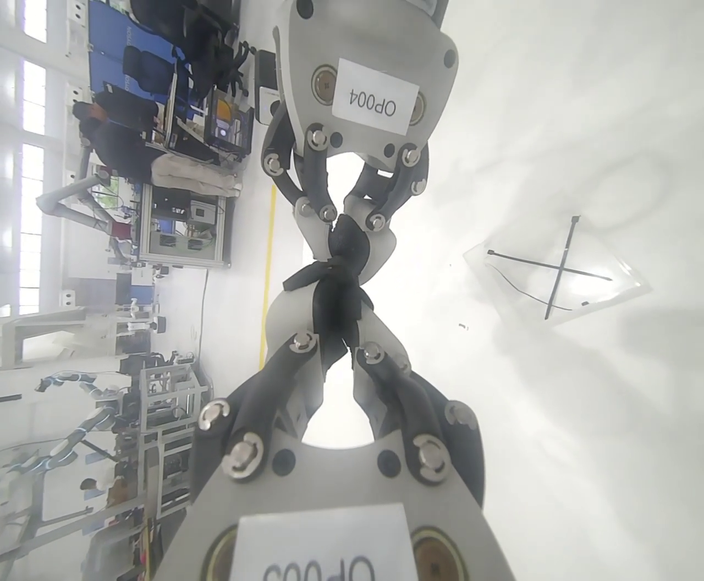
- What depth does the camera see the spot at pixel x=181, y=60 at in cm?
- 287.6 centimeters.
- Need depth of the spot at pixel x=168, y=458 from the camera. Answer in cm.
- 330.1 centimeters.
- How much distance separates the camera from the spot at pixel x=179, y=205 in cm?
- 283.7 centimeters.
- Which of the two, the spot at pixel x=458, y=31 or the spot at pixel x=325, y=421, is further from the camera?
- The spot at pixel x=325, y=421.
